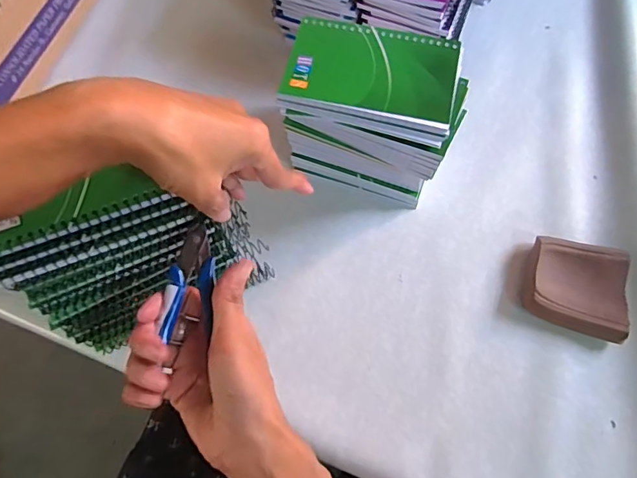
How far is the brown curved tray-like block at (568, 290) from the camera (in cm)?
43.7
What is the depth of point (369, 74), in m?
0.367
